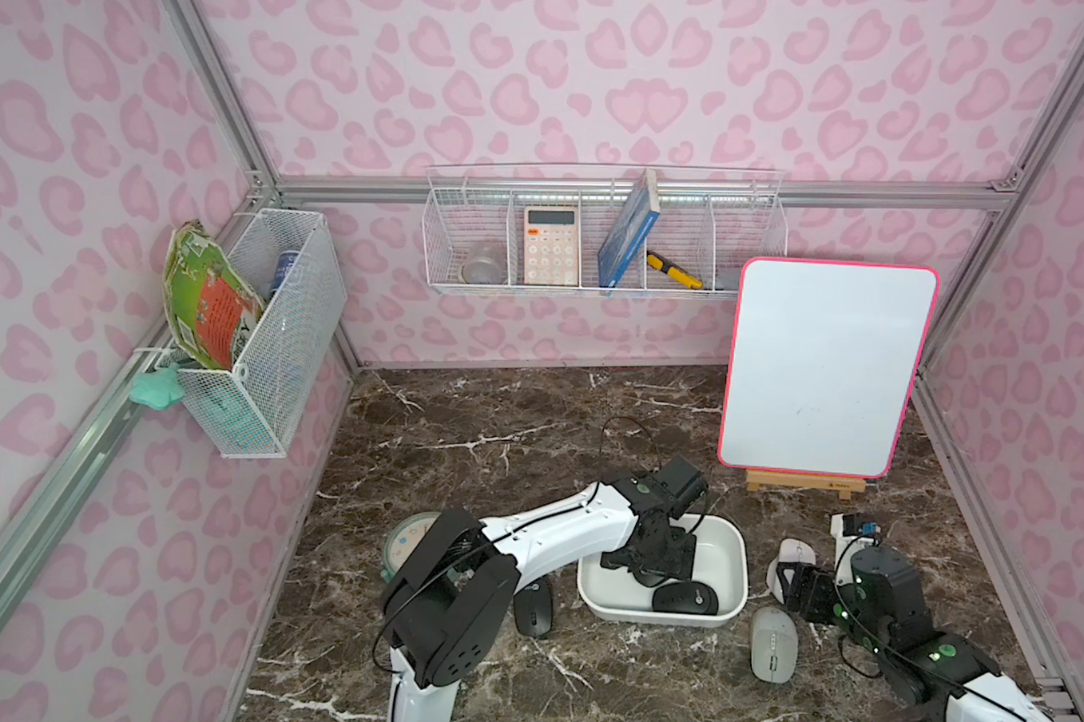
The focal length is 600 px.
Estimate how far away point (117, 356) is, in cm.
69.0
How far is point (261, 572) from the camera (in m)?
0.966
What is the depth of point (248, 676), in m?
0.887
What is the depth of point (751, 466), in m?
1.012
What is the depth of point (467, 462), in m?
1.081
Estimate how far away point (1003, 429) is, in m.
1.047
